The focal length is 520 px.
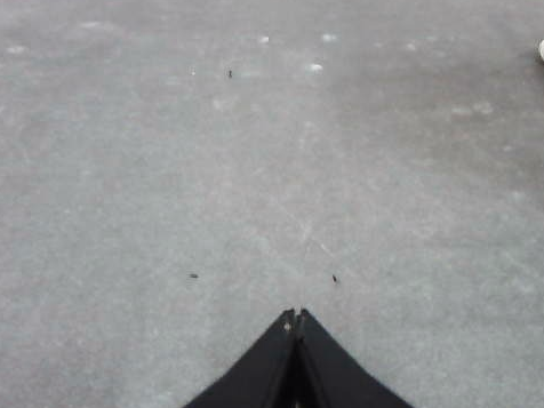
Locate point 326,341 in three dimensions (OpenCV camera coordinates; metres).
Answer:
(0.012, 0.029, 0.109)

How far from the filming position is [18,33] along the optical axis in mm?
551

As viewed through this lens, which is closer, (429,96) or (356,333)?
(356,333)

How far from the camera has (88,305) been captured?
10.02 inches

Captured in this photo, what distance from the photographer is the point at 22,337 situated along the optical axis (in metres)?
0.24

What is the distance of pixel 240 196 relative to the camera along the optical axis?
1.050 feet

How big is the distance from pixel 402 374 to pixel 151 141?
0.796 feet

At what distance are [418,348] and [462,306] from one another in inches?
1.37

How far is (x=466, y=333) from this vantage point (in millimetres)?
232

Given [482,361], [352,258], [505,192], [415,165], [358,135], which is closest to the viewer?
[482,361]

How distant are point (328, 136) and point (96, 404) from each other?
235 millimetres

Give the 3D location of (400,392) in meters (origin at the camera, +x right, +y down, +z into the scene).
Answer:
(0.053, 0.078, 0.210)

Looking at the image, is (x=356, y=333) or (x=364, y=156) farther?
(x=364, y=156)

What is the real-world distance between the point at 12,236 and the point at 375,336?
0.21 metres

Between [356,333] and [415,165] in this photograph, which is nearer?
[356,333]

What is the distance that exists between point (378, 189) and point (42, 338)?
0.20 metres

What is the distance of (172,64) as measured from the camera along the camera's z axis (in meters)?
0.48

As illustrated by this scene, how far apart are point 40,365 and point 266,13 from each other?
46.6 cm

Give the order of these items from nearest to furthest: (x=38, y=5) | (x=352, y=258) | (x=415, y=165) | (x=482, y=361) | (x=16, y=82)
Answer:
(x=482, y=361) → (x=352, y=258) → (x=415, y=165) → (x=16, y=82) → (x=38, y=5)

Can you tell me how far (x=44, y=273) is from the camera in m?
0.27

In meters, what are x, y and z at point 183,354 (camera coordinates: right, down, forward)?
(-0.039, 0.067, 0.230)

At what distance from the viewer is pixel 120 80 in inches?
17.94

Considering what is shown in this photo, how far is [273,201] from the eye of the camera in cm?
31.5
